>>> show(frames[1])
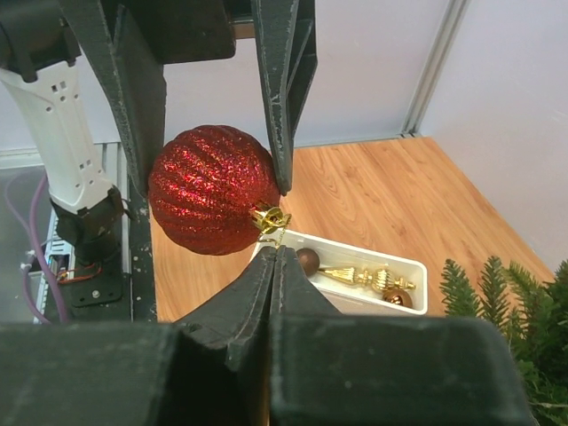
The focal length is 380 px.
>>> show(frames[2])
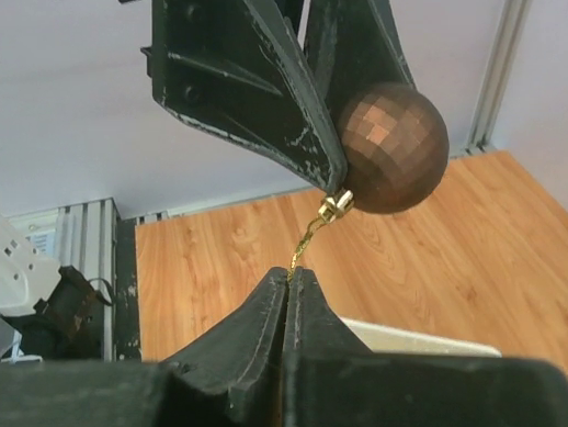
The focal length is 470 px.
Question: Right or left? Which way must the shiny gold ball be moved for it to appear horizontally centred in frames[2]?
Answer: Left.

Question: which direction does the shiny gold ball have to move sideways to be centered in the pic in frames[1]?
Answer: Left.

